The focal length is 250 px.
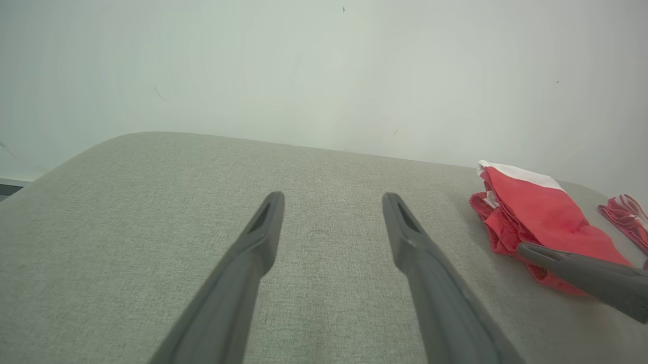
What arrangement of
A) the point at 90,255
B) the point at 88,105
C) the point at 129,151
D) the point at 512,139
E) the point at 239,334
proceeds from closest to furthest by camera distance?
the point at 239,334, the point at 90,255, the point at 129,151, the point at 88,105, the point at 512,139

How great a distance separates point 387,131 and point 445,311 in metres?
0.613

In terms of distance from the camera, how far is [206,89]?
1.862 ft

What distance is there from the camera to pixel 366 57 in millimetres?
550

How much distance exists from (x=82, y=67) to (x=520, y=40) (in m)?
1.005

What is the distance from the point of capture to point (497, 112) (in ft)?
2.058

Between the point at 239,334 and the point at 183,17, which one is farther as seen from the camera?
the point at 183,17

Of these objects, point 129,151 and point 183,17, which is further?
point 183,17

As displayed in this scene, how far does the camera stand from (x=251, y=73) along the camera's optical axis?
55.6cm

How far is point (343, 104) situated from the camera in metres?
0.600

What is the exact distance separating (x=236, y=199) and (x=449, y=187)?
0.317 metres

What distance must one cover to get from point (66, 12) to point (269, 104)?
0.461 meters

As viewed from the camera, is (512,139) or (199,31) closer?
(199,31)

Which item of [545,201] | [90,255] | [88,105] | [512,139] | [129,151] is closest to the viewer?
[90,255]

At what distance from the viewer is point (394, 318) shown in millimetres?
194

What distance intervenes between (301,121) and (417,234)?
562 mm

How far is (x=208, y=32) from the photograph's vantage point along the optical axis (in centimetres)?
51.0

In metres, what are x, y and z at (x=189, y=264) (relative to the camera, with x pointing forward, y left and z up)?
(0.208, 0.116, -0.077)

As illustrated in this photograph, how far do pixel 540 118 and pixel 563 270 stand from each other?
2.169 feet

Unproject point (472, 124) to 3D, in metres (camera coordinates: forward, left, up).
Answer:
(0.639, -0.390, 0.134)

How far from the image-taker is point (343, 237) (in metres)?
0.254

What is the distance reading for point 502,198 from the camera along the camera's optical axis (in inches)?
10.38

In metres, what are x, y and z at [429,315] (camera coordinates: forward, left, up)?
(0.066, -0.029, -0.038)
